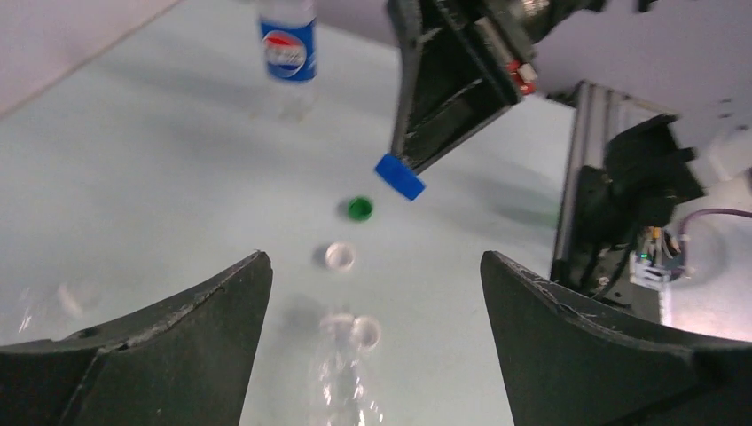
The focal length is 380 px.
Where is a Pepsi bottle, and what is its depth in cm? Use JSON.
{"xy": [299, 51], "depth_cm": 44.5}
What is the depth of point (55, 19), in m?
0.523
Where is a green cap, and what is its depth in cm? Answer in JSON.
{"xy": [358, 206], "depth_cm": 45.7}
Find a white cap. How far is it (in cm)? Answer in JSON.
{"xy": [340, 252], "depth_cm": 42.1}
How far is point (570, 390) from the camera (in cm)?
7.8
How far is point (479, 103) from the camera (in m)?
0.227
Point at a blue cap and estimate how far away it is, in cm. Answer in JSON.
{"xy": [393, 170], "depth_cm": 21.6}
